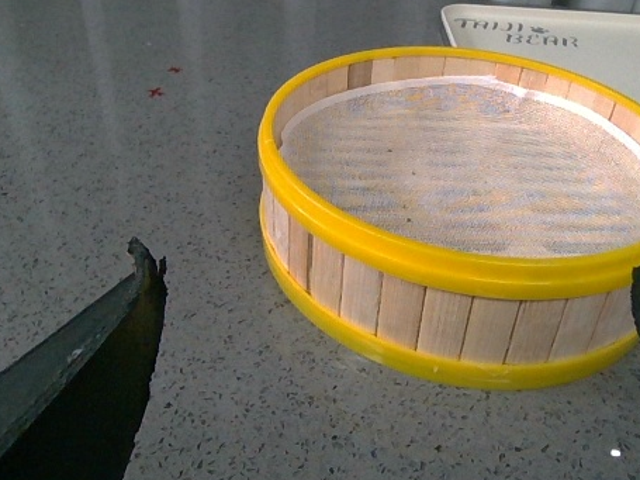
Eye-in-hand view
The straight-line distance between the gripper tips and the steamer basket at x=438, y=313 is 12.2cm.
